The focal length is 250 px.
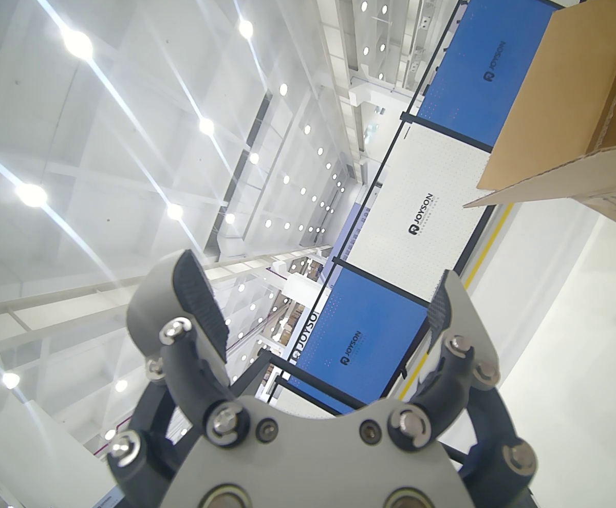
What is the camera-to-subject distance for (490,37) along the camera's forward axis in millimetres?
1924

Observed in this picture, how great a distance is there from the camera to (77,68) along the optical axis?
4.534 meters

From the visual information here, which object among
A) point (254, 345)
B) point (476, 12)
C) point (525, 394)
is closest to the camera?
point (525, 394)

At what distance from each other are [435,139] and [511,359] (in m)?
1.818

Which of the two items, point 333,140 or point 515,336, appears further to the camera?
point 333,140

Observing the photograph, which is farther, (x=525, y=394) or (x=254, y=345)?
(x=254, y=345)

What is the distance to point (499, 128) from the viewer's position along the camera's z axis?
1981 millimetres

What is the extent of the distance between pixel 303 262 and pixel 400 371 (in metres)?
11.258

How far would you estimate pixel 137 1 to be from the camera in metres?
4.570

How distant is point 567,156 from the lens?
0.269m

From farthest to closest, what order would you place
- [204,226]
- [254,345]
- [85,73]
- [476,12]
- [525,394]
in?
[254,345], [204,226], [85,73], [476,12], [525,394]

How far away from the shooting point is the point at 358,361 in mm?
2393

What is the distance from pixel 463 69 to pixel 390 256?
175.8cm

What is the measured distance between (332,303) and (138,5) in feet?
22.755

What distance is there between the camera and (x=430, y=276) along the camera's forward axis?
220.7 cm

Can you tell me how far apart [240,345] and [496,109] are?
13041mm

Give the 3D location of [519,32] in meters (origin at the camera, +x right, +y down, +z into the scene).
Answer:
(1.844, -1.954, 1.858)

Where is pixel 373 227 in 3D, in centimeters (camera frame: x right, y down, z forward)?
(61.3, -24.5, 228.4)

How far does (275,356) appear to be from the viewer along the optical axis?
2.087 ft

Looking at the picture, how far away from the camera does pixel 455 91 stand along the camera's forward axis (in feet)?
6.680

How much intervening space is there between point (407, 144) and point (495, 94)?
84.6 centimetres

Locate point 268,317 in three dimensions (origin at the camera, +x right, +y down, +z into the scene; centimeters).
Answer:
(-205.6, 339.6, 1306.9)

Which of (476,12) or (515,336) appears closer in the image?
(515,336)
